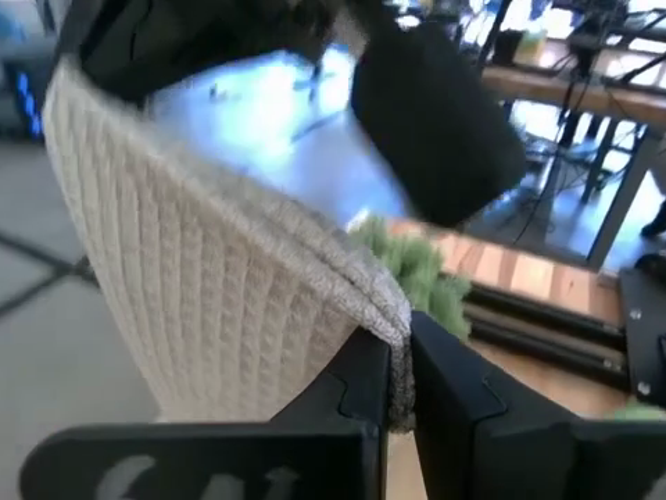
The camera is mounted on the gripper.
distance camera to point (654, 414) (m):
0.30
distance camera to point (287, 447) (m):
0.04
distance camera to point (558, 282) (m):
0.46
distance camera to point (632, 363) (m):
0.35
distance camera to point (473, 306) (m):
0.43
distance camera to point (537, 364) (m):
0.39
